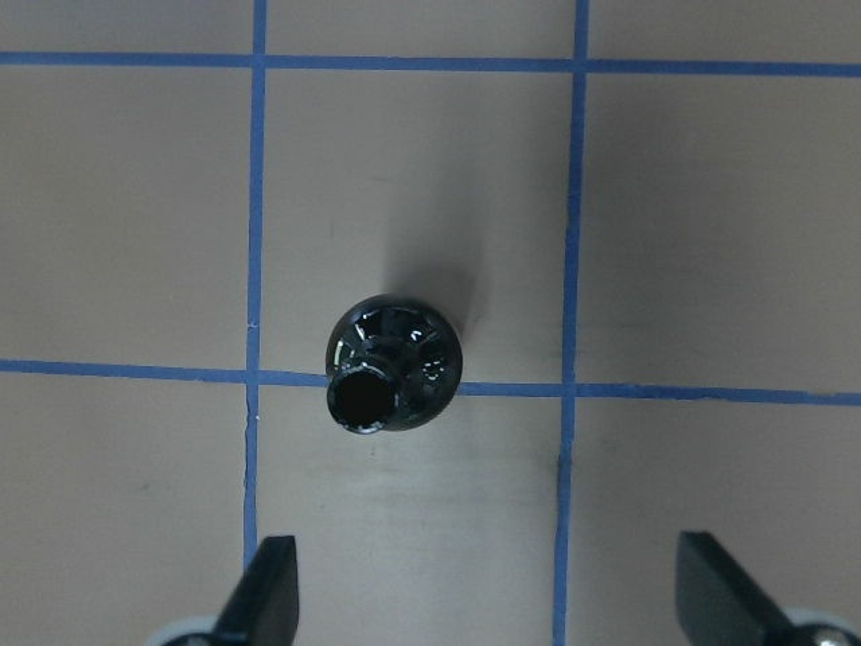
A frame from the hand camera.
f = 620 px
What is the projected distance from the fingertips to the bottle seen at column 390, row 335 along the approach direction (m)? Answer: 0.153 meters.
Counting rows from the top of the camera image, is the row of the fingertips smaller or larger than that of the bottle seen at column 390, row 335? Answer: Larger.
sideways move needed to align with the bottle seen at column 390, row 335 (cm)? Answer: 3.4 centimeters left.
